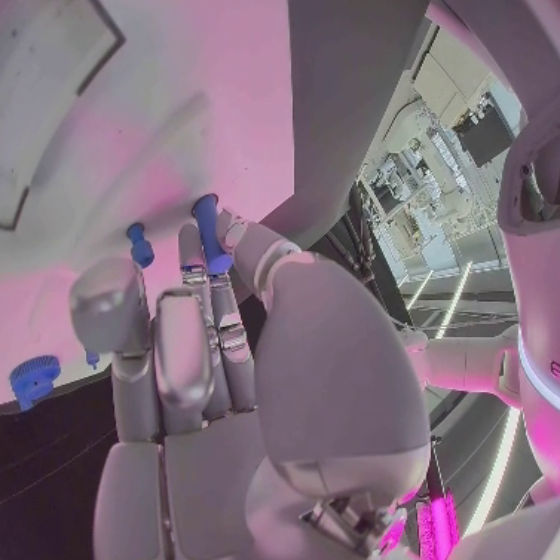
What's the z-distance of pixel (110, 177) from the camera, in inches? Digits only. 3
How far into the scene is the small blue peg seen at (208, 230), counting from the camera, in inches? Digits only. 5
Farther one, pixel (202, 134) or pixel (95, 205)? pixel (202, 134)
